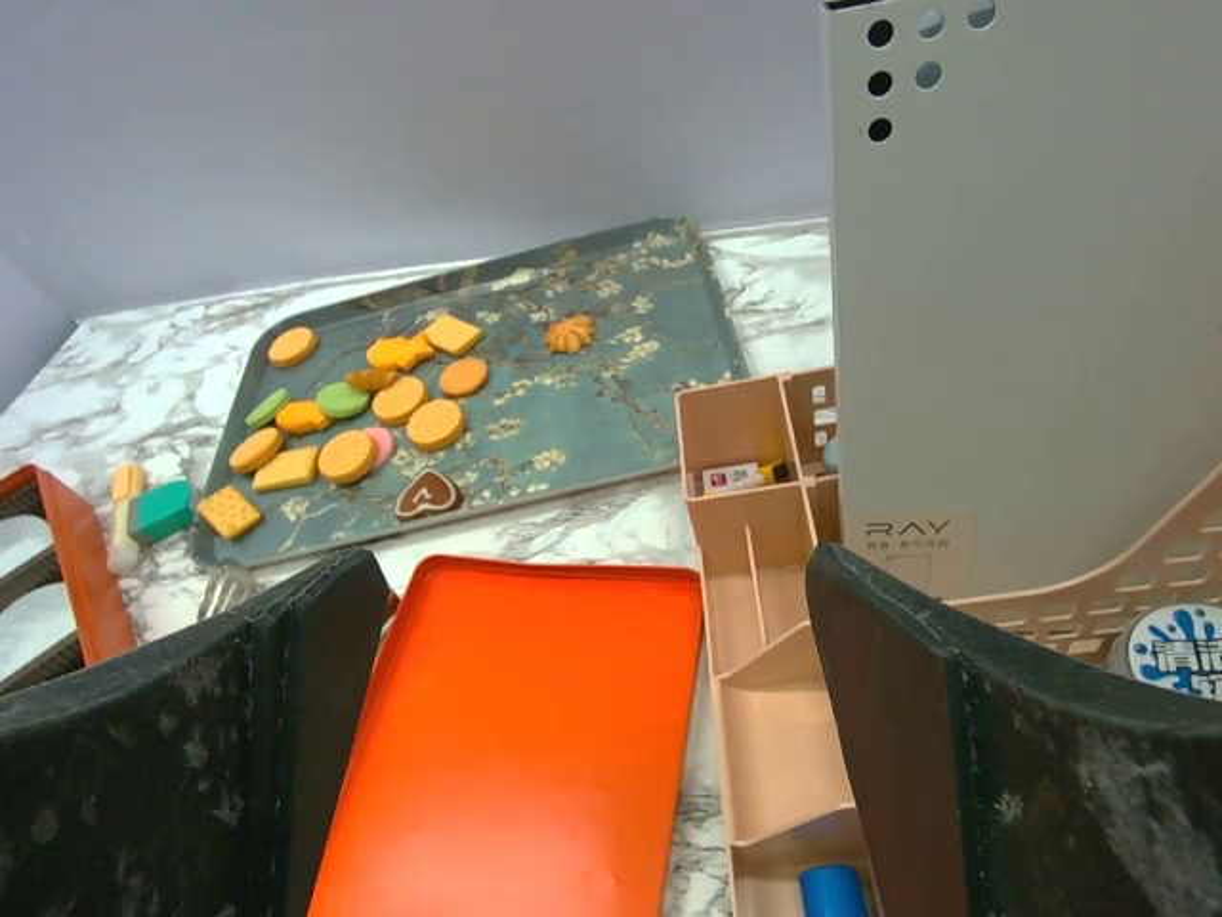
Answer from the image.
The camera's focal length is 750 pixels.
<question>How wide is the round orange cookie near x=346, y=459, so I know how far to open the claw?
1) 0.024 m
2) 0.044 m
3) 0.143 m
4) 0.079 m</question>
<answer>2)</answer>
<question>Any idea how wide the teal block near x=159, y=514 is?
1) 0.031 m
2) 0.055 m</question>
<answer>2)</answer>
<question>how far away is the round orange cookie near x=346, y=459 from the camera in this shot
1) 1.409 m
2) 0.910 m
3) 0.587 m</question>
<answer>3)</answer>
